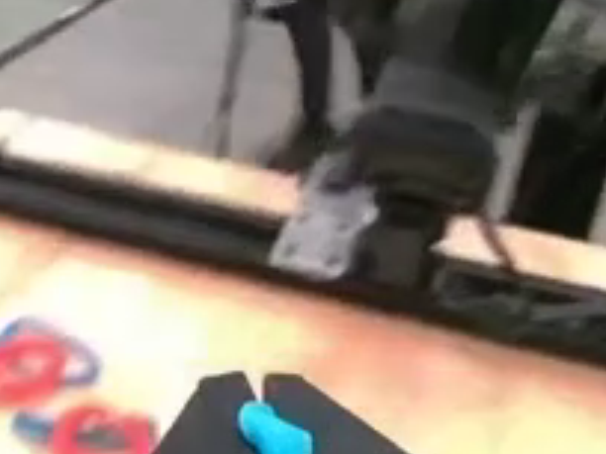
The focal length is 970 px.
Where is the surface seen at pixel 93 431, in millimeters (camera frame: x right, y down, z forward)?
(-112, 109, 502)

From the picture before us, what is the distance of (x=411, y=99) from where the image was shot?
60.9 cm

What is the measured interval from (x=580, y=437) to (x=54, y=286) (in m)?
0.336

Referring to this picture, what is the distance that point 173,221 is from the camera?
2.298 feet

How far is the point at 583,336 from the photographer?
64.2 cm

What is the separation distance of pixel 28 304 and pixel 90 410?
114mm

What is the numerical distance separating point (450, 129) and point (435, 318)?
0.129 m

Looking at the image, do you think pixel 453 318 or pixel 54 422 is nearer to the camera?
pixel 54 422

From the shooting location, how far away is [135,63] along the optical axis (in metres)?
3.394

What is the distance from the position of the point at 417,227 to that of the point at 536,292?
99 millimetres

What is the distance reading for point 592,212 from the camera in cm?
102.8

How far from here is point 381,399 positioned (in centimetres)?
57.9

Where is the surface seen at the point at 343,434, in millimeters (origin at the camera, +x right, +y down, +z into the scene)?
(3, 19, 88)

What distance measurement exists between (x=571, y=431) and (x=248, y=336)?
0.649 ft

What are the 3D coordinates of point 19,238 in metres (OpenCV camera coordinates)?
(-0.203, 0.009, 0.666)

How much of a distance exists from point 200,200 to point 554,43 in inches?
16.89

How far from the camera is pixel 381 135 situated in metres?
0.628

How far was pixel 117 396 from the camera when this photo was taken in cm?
53.8

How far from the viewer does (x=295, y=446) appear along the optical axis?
0.085 meters
